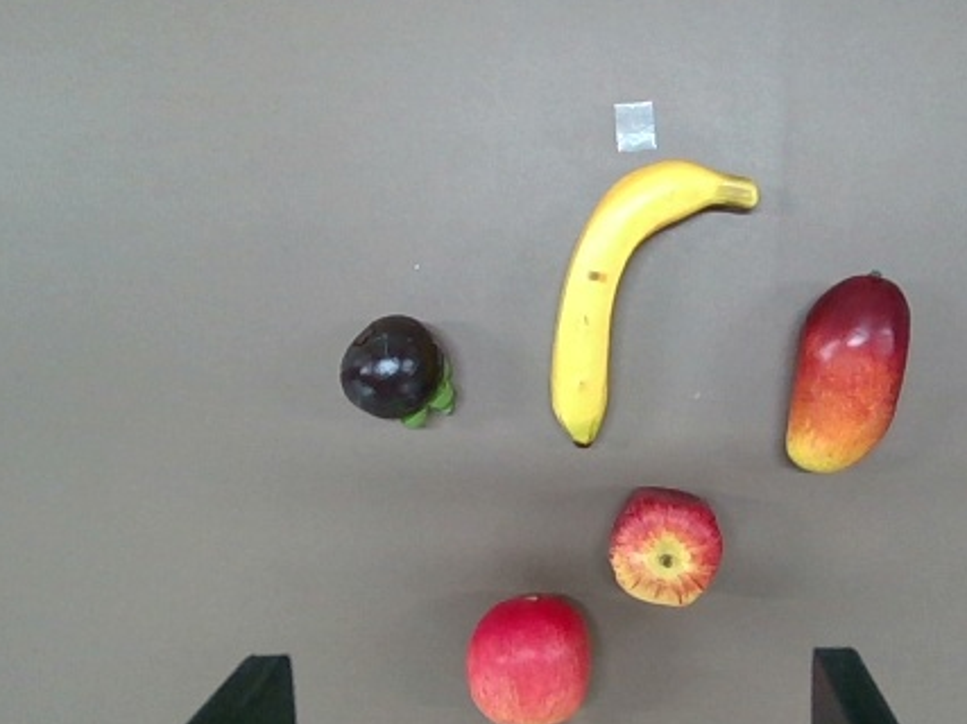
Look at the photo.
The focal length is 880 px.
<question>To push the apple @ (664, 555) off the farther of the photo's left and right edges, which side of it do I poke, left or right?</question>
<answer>right</answer>
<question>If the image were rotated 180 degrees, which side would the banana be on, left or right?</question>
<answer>left</answer>
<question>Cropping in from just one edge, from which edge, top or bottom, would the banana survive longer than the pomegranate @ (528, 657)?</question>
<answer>bottom</answer>
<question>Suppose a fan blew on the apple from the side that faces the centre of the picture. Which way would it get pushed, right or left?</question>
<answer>right</answer>
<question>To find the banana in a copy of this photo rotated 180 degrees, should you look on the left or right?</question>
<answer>left</answer>
